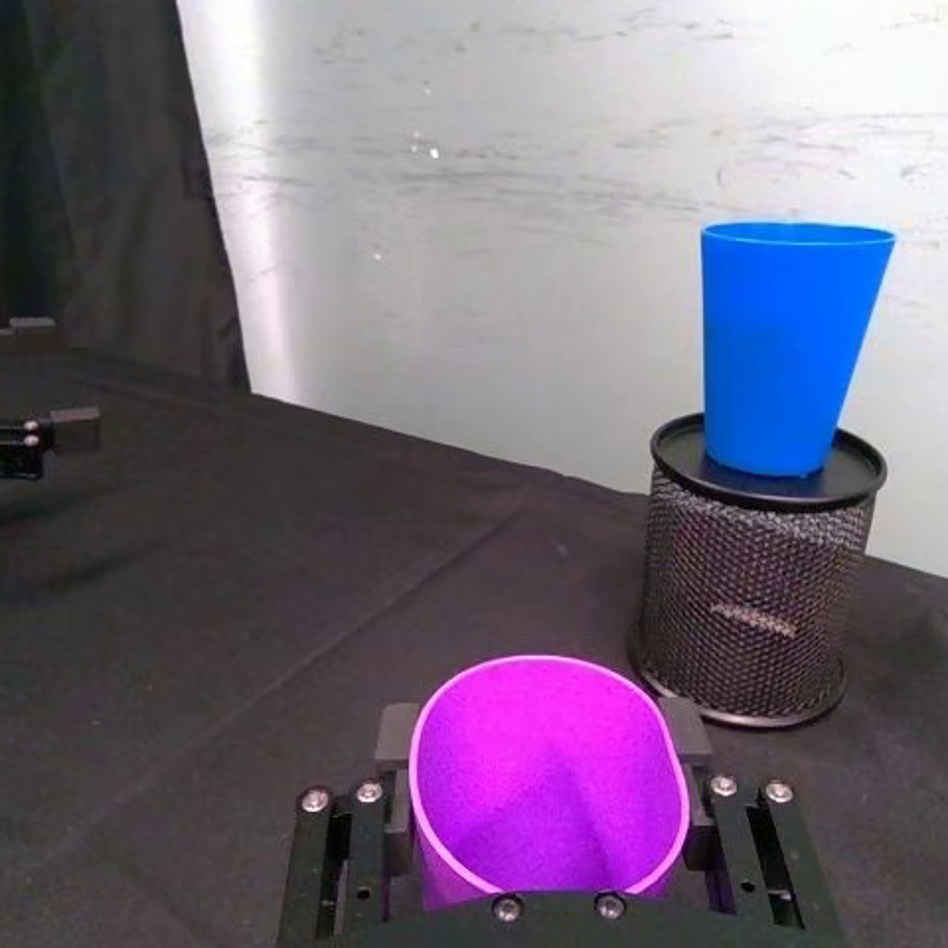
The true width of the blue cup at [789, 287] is 0.05 m.
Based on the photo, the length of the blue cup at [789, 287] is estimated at 0.09 m.
